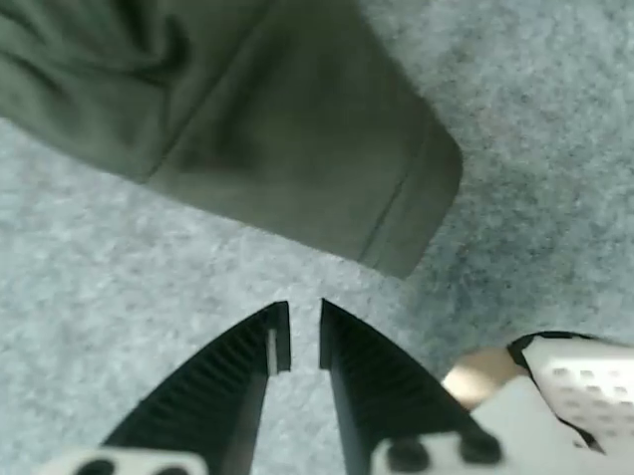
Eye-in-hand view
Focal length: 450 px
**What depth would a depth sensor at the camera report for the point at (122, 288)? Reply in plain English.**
In camera coordinates, the point at (122, 288) has a depth of 0.181m.

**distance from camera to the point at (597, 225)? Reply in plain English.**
From the lens, the point at (597, 225) is about 0.162m away.

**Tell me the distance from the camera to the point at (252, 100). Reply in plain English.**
Relative to the camera, the point at (252, 100) sits at a depth of 0.154m.

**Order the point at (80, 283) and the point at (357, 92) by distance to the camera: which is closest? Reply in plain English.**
Weighing the point at (80, 283) against the point at (357, 92) for camera distance, the nearer is the point at (357, 92).

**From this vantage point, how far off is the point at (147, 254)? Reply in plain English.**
In this image, the depth of the point at (147, 254) is roughly 0.176m.

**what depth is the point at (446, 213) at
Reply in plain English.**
The camera sees the point at (446, 213) at a depth of 0.167m.

